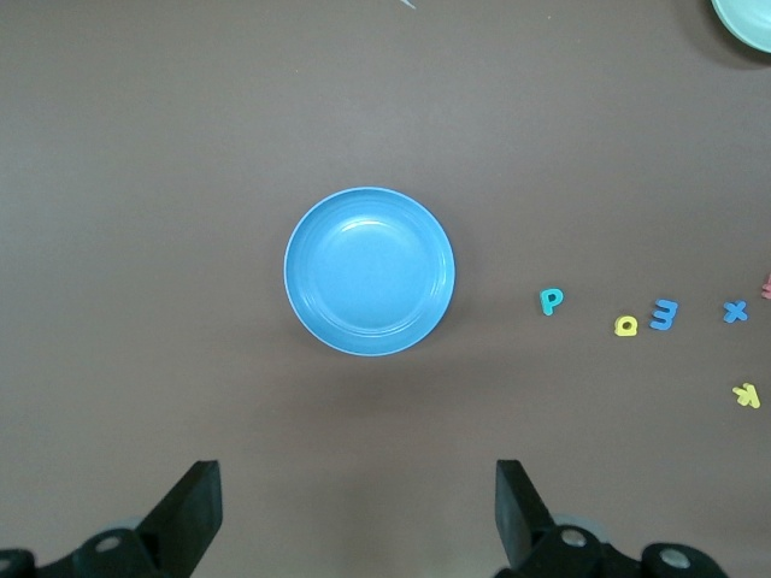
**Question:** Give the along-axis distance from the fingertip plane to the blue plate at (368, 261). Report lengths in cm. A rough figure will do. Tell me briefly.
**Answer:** The blue plate at (368, 261) is 40cm ahead.

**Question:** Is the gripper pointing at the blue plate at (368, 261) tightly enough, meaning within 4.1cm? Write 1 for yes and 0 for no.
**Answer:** 0

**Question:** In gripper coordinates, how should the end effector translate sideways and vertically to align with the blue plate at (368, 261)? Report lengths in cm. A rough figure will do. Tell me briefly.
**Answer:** The gripper should go 2cm to the left and 7cm up.

